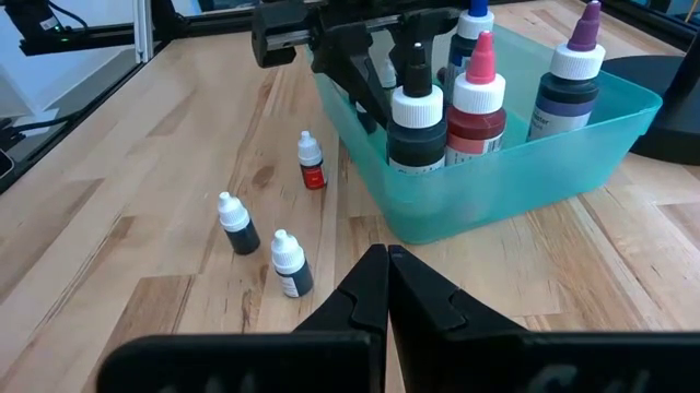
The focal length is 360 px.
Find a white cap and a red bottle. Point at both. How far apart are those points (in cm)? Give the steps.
White cap: pixel (288, 251), depth ≈ 19.6 cm
Red bottle: pixel (475, 112), depth ≈ 19.6 cm
Offset in the image plane ≈ 12.8 cm
Depth offset = 19.6 - 19.6 = 0.0 cm
Distance = √(offset in the image plane² + depth offset²) = √(12.8² + 0.0²) = 12.8 cm
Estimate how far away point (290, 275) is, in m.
0.202
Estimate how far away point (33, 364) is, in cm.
20.2
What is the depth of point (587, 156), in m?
0.221
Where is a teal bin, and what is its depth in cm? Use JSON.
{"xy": [435, 203], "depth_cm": 20.7}
